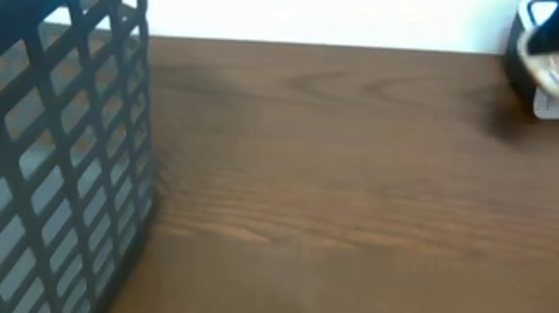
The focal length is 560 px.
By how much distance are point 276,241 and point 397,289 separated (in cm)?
10.6

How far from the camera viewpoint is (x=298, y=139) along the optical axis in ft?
1.877

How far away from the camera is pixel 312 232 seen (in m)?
0.473

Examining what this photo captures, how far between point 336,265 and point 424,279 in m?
0.070

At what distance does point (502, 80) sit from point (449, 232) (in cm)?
26.3

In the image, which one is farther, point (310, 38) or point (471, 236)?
point (310, 38)

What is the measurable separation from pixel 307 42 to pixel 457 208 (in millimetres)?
322

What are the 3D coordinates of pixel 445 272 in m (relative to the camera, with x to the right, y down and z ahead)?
(0.132, 0.093, 0.442)

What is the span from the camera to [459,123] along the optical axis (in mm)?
593

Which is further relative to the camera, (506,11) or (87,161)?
(506,11)

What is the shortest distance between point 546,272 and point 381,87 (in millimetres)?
281

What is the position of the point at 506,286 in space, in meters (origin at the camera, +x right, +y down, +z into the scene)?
(0.177, 0.102, 0.432)

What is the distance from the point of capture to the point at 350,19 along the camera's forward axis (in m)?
0.703

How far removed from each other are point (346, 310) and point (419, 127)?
24.8 cm

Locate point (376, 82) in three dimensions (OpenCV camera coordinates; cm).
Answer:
(11.1, -8.4, 65.3)

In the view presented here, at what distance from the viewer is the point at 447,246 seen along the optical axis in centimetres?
46.3

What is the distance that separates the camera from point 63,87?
0.890ft

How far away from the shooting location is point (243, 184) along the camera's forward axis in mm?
518

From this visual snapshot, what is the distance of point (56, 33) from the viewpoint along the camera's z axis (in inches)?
10.42

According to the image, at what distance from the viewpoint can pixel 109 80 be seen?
0.318m

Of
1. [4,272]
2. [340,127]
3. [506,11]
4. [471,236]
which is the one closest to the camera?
[4,272]

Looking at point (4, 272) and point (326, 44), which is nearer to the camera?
point (4, 272)

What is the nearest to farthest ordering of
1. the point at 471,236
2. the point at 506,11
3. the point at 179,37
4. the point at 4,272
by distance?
the point at 4,272
the point at 471,236
the point at 506,11
the point at 179,37
